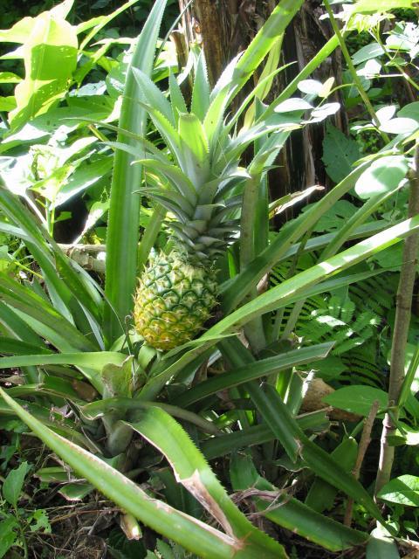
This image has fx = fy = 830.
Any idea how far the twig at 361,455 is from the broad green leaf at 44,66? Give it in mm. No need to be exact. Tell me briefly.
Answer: Looks like 917 mm.
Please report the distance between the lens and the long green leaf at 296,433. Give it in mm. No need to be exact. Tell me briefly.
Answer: Roughly 1128 mm from the viewpoint.
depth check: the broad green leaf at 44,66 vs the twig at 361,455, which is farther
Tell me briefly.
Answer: The broad green leaf is the farther one.
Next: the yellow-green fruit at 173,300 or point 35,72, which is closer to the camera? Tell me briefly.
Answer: The yellow-green fruit at 173,300 is in front.
